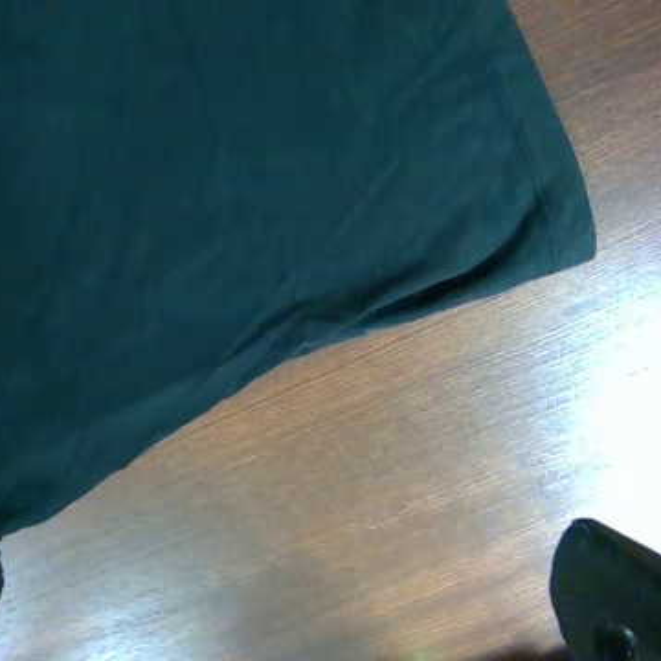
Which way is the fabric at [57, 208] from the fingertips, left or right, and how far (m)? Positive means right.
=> -0.135
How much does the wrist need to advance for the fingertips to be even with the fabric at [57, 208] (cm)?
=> 28.9
